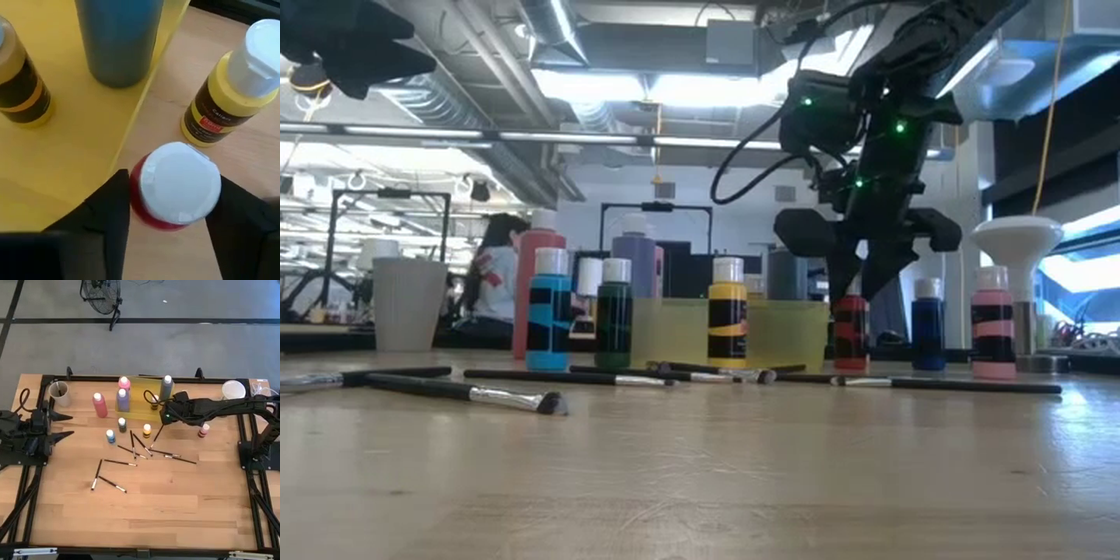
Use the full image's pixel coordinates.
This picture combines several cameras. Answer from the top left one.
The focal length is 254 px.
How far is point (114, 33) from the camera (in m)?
0.138
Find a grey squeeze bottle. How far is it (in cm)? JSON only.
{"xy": [119, 35], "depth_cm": 13.9}
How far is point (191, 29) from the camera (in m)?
0.222
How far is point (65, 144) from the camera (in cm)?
18.2
